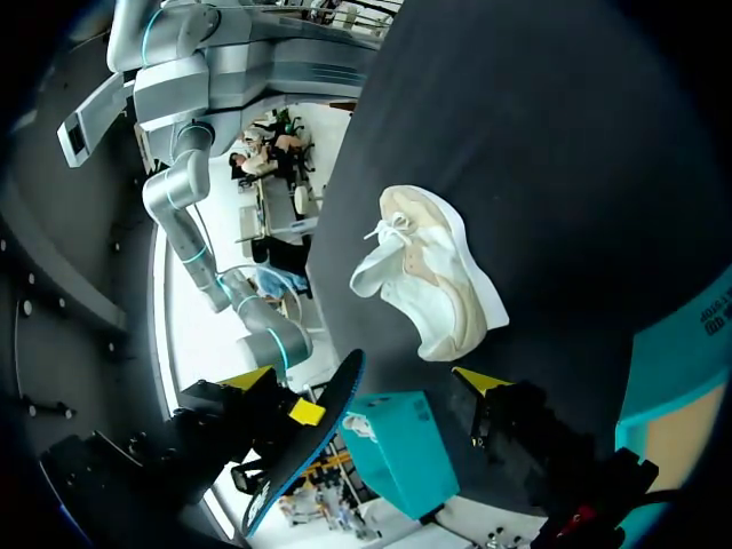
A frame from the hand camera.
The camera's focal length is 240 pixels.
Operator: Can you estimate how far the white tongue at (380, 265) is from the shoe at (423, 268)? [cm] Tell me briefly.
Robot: It comes to 5.1 cm.
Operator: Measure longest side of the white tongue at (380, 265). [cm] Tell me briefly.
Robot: It comes to about 8.0 cm.
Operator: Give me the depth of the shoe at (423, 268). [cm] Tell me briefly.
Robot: The camera is 27.5 cm from the shoe at (423, 268).
